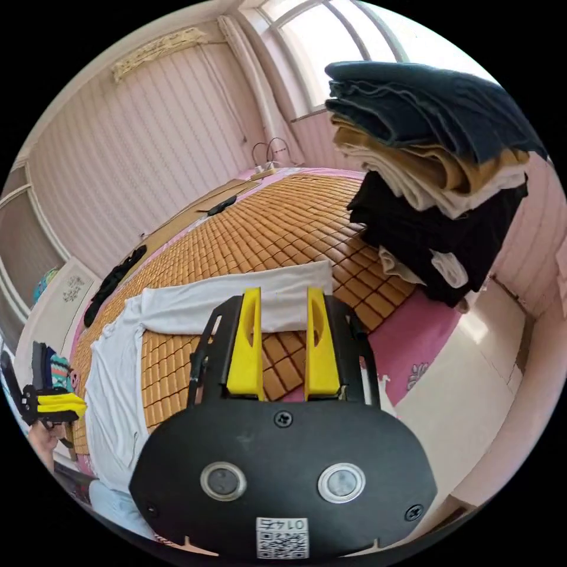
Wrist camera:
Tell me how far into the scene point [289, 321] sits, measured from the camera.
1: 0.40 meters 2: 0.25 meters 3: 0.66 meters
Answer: 2
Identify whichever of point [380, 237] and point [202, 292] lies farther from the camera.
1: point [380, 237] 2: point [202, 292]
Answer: 2
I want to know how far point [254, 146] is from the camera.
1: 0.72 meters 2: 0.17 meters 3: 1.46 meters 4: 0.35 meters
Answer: 3
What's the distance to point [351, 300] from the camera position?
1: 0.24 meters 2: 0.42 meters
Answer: 1
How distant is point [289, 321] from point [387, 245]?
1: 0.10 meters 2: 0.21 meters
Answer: 2
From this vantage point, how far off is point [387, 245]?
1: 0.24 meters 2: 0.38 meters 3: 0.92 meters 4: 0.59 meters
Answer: 1
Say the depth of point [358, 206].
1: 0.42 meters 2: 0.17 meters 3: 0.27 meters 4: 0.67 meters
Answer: 3
